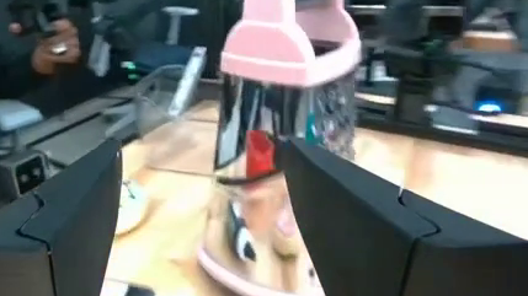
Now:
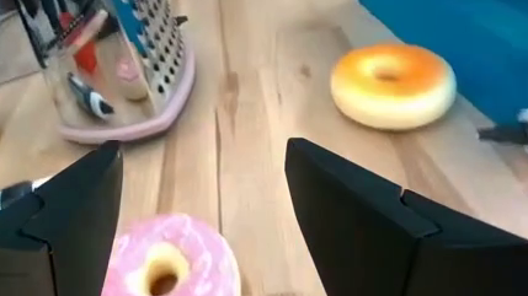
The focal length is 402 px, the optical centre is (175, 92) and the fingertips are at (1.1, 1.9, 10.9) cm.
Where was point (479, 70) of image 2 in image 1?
out of view
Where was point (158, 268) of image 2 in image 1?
out of view
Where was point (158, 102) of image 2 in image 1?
[303, 273]
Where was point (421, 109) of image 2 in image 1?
out of view
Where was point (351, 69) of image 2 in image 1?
out of view
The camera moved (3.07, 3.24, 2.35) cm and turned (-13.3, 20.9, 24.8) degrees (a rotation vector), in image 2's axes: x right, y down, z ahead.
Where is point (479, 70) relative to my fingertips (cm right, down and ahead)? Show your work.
In image 1: out of view, so can't triangulate
Depth by eye ≈ 25.8 cm
Right of the camera ≈ 19.8 cm
Down from the camera ≈ -1.4 cm
Offset = (right, down, depth) − fingertips = (19.8, -1.4, 25.8) − (1.1, 1.9, 10.9) = (18.7, -3.3, 14.9) cm
Between the fingers? no
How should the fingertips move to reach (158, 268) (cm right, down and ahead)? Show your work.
In image 1: out of view, so can't triangulate
Depth by eye ≈ 22.5 cm
Right of the camera = (x − centre x) × depth / focal length = (158 − 175) × 22.5 / 402 = -1.0 cm
Down from the camera = (y − centre y) × depth / focal length = (268 − 92) × 22.5 / 402 = 9.9 cm
Offset = (right, down, depth) − fingertips = (-1.0, 9.9, 22.5) − (1.1, 1.9, 10.9) = (-2.1, 8.0, 11.6) cm
Between the fingers? no
